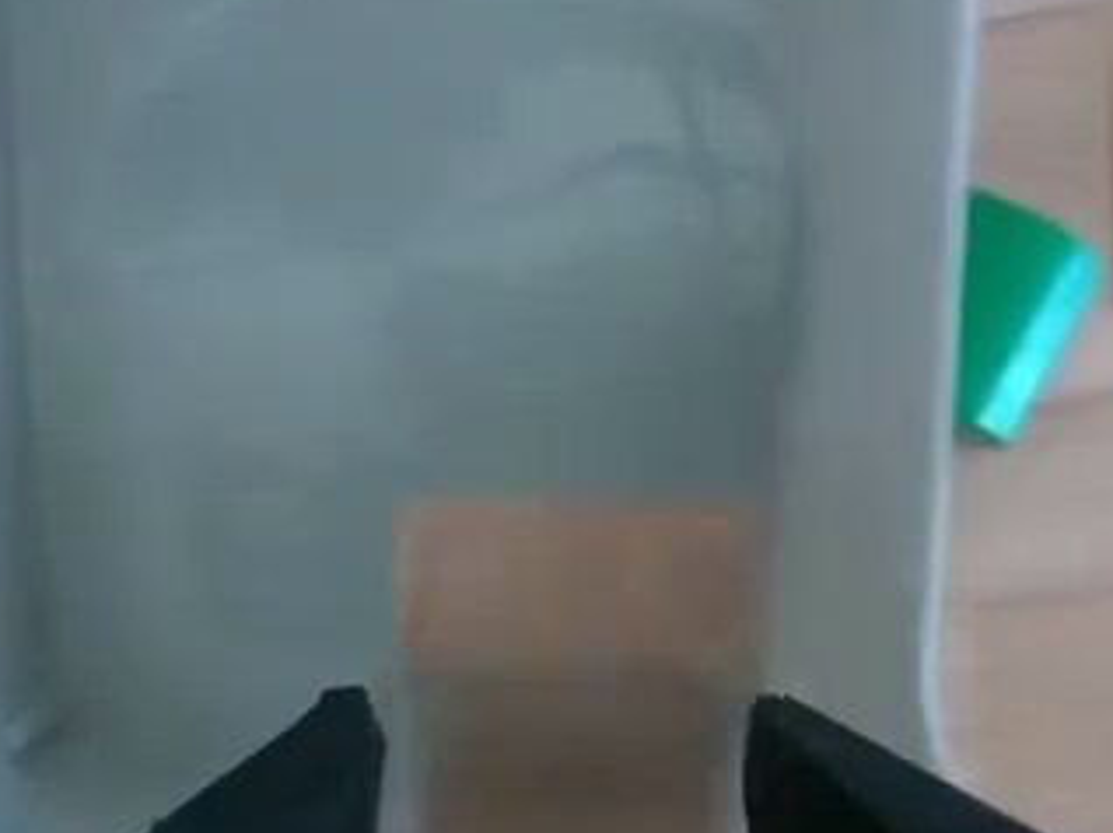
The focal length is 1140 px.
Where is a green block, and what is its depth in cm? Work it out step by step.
Pixel: (1034, 274)
Endpoints: (1021, 430), (1039, 214)
Span in pixels = sqrt((1039 - 1021)^2 + (430 - 214)^2) = 217 px
Real span ≈ 3.3 cm
Distance = focal length * real span / span in pixels = 1140 * 3.3 / 217 = 17.3 cm
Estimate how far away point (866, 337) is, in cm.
16.0
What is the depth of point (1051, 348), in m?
0.175
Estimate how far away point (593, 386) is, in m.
0.186
